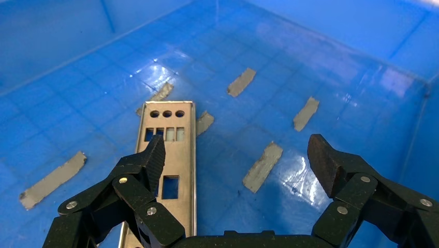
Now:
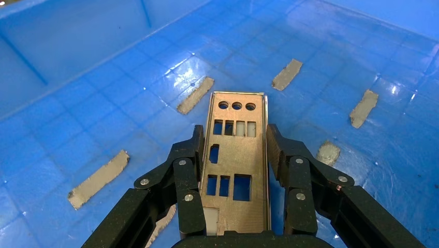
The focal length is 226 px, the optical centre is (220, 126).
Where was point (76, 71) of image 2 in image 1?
[34, 73]
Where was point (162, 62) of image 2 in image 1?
[124, 67]
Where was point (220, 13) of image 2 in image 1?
[184, 22]
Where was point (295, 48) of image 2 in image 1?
[251, 58]
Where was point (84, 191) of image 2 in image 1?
[37, 192]
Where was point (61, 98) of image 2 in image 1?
[16, 100]
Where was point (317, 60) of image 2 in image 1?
[269, 70]
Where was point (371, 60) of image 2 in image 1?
[316, 71]
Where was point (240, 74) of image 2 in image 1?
[199, 81]
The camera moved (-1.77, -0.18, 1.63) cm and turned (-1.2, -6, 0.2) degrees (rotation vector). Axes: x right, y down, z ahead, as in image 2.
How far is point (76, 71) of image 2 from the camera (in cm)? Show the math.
Match in image 1: (34, 73)
Lens distortion: small
Corrected for the turn = (34, 73) rotated by (1.2, 6, -0.2) degrees = (70, 73)
Disparity in x = 70 - 76 = -6 px, too small to triangulate
Estimated depth ≈ 22.2 cm
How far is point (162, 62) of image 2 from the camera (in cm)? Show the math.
Match in image 1: (124, 67)
Lens distortion: small
Corrected for the turn = (124, 67) rotated by (1.2, 6, -0.2) degrees = (150, 65)
Disparity in x = 150 - 162 = -12 px
Pixels from centre = 150 - 220 = -70 px
Depth = (focal length · move right - pixels from centre · move ahead) / disparity = (226 · (-1.77) - (-70) · 1.63) / (-12) = (-400.02 - (-114.1)) / (-12) = -285.92 / (-12) = 23.8 cm
